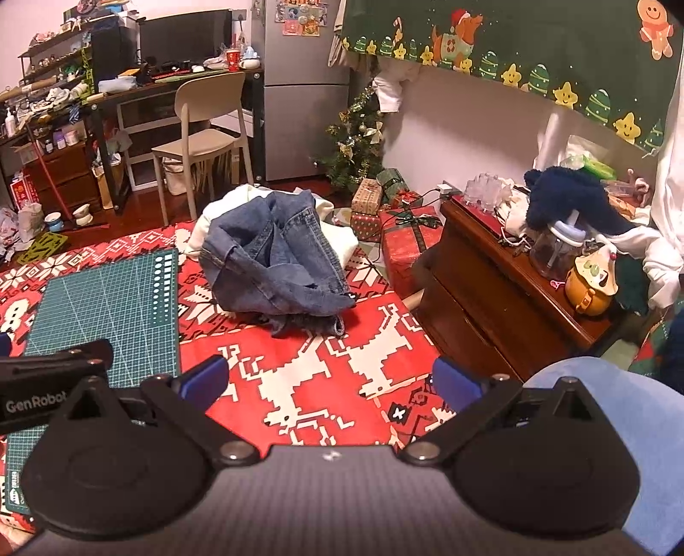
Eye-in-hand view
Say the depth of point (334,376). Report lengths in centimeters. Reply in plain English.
Seen from the camera, point (334,376) lies at a depth of 36 cm.
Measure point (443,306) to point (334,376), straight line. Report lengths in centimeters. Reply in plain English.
Point (443,306) and point (334,376) are 61 cm apart.
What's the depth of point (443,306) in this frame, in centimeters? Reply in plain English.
In this image, the depth of point (443,306) is roughly 88 cm.
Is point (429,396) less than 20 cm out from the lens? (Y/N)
N
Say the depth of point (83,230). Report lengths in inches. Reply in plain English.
Looking through the camera, point (83,230) is about 58 in away.
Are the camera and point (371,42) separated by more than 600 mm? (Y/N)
Y
